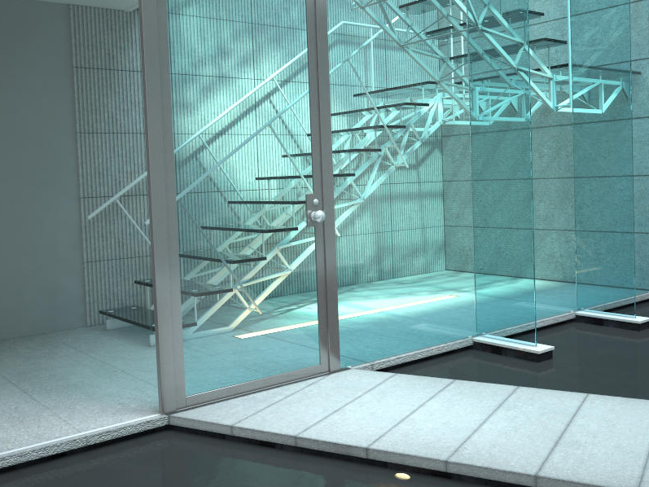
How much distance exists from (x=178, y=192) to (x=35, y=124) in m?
2.02

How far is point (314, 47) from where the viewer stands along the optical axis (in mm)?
3128

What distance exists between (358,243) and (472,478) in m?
1.38

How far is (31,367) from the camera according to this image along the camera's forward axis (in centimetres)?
360

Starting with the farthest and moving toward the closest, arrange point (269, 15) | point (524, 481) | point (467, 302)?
point (467, 302), point (269, 15), point (524, 481)

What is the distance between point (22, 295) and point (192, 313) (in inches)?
78.2

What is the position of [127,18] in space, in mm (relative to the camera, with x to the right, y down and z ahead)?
(-1273, -1455, 4636)

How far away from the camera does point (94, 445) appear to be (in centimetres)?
263

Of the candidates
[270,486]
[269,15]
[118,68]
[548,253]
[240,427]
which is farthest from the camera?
[118,68]

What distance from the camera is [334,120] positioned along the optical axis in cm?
321

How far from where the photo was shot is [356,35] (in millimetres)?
3267

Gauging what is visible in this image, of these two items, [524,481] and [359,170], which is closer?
[524,481]

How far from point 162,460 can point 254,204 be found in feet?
3.46

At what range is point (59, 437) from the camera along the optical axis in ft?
8.45

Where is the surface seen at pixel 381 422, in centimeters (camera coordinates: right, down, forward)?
(20, 63, 258)

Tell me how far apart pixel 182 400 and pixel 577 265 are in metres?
2.67

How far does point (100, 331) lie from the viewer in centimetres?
441

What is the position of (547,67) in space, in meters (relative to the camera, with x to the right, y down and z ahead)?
(1.31, -1.03, 4.16)

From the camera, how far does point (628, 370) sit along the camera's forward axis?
329 cm

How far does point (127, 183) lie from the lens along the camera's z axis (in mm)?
4701

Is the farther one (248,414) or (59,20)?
(59,20)

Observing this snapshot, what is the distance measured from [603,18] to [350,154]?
194 cm

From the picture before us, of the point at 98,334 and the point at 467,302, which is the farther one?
the point at 98,334
